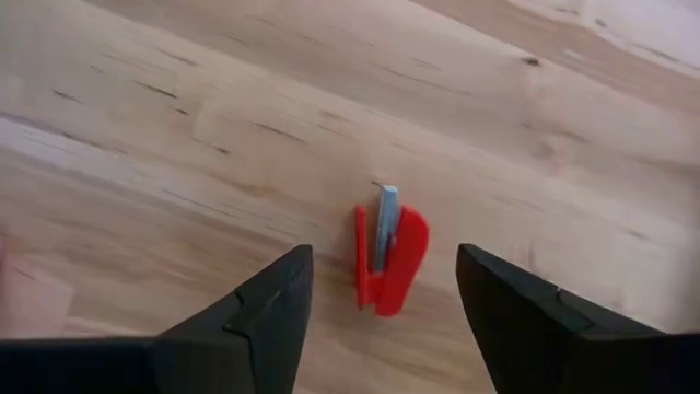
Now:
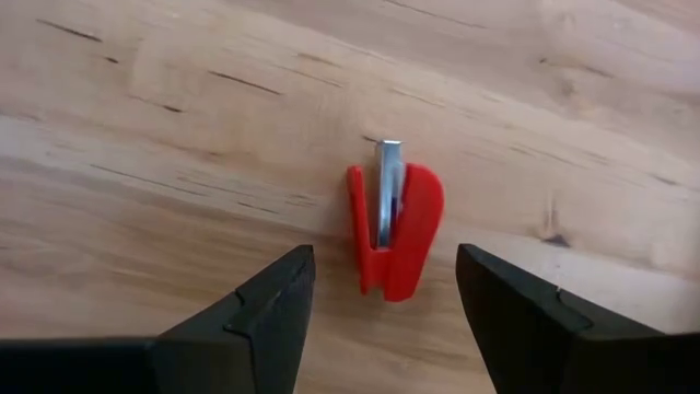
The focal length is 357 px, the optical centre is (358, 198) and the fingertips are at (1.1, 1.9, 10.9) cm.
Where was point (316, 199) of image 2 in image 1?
[327, 228]
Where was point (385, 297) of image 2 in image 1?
[376, 312]
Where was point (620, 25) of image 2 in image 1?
[594, 98]
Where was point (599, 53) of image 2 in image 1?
[577, 121]
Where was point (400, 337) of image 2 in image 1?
[390, 350]
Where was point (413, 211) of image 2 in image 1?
[404, 244]
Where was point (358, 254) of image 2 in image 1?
[357, 275]
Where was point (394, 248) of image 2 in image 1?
[386, 272]
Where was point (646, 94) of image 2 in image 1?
[621, 159]
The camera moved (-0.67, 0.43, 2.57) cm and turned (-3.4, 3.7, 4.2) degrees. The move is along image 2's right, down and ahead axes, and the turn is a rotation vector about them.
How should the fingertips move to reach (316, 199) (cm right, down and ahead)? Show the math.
Match in image 1: (327, 228)
Lens distortion: small, but there's too little parallax to triangulate reliably
Depth ≈ 11.0 cm
Right of the camera = (x − centre x) × depth ÷ focal length = (316 − 358) × 11.0 ÷ 357 = -1.3 cm
Down from the camera = (y − centre y) × depth ÷ focal length = (199 − 198) × 11.0 ÷ 357 = 0.0 cm
From the fingertips = (right, down, depth) − fingertips = (-1.3, 0.0, 11.0) − (1.1, 1.9, 10.9) = (-2.4, -1.9, 0.1) cm
Would closing now pinch that exact spot? maybe
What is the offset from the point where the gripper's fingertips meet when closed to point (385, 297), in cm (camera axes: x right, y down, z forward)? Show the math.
Match in image 1: (376, 312)
Lens distortion: small
Corrected for the turn = (376, 312) rotated by (3.4, -3.7, -4.2) degrees = (360, 288)
Parallax in x = 360 − 385 = -25 px
Pixels from centre = 360 − 358 = 2 px
Depth = (focal length × move right − pixels from centre × move ahead) ÷ parallax = (357 × (-0.67) − 2 × 2.57) ÷ (-25) = (-239.19 − 5.14) ÷ (-25) = -244.33 ÷ (-25) = 9.8 cm
Right of the camera = (x − centre x) × depth ÷ focal length = (385 − 358) × 9.8 ÷ 357 = 0.7 cm
Down from the camera = (y − centre y) × depth ÷ focal length = (297 − 198) × 9.8 ÷ 357 = 2.7 cm
From the fingertips = (right, down, depth) − fingertips = (0.7, 2.7, 9.8) − (1.1, 1.9, 10.9) = (-0.4, 0.8, -1.1) cm
Would closing now pinch that exact spot? yes
